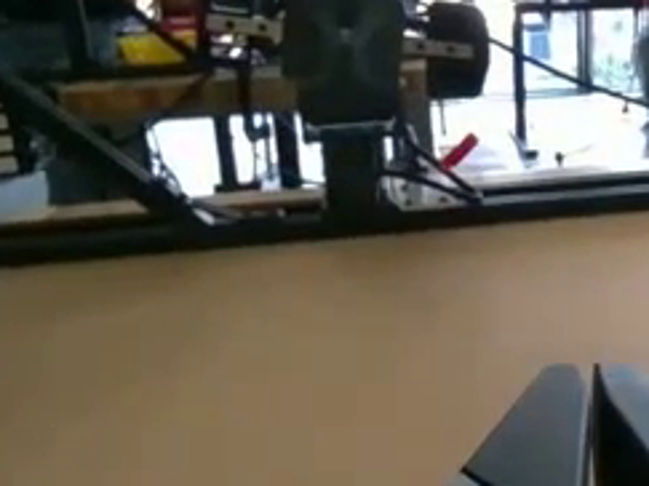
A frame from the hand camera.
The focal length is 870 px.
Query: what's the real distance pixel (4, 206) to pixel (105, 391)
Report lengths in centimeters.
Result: Roughly 35.0 centimeters.
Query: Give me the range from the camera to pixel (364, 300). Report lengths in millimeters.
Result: Pixel (364, 300) sits about 590 millimeters away.
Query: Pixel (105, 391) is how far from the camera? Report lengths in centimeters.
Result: 51.6 centimeters or so.
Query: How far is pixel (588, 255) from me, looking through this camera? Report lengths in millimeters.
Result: 624 millimeters, roughly.
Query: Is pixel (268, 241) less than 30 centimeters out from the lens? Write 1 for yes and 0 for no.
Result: 0
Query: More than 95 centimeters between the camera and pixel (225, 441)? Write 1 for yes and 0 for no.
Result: 0
